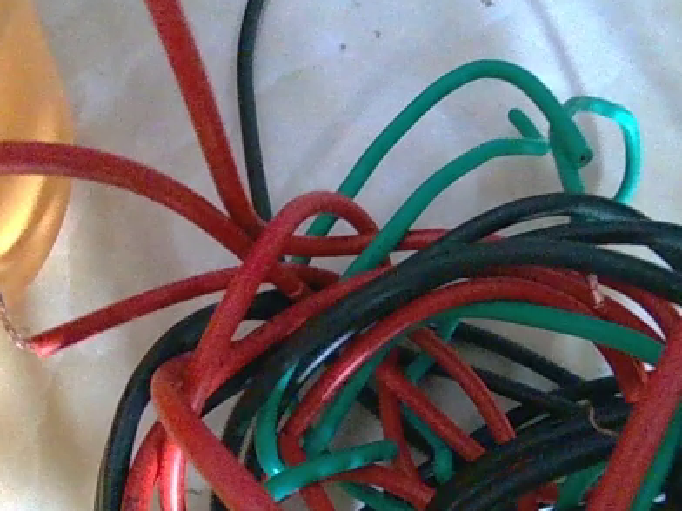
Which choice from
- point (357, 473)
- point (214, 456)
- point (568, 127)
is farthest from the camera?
point (568, 127)

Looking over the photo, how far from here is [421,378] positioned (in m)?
0.117

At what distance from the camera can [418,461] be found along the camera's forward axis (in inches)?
3.84

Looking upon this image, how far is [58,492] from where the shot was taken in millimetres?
110

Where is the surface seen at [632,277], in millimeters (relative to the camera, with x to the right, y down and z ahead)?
(36, 3, 85)

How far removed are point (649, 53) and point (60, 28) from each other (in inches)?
4.87

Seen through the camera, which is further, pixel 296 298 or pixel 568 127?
pixel 568 127

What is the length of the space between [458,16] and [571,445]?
0.103 meters

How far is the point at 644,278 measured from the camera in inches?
3.32

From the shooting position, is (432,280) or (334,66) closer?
(432,280)

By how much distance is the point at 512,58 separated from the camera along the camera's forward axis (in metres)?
0.148

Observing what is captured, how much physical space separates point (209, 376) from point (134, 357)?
41 millimetres

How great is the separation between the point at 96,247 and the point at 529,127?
0.286 ft

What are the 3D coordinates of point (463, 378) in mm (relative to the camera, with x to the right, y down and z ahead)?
(18, 18, 102)

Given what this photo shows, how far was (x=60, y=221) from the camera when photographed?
12.5cm

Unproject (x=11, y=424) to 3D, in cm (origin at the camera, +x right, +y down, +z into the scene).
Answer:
(-5.6, 2.9, 11.3)

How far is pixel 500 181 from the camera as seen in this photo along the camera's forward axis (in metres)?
0.137

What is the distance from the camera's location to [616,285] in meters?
0.088

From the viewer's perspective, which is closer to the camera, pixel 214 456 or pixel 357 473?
pixel 214 456

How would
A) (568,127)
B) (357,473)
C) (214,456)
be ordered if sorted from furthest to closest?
(568,127), (357,473), (214,456)

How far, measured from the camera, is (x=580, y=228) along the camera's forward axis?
0.095 m

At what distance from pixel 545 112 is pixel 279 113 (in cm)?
5.1
